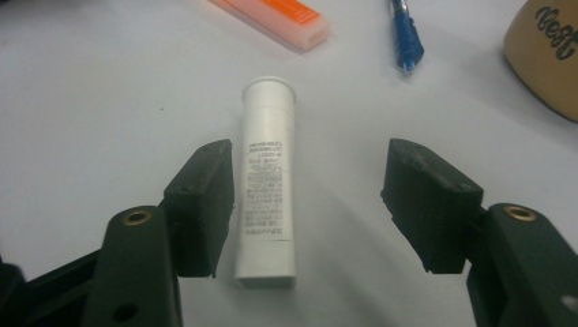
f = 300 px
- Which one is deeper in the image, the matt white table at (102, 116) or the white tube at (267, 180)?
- It's the matt white table.
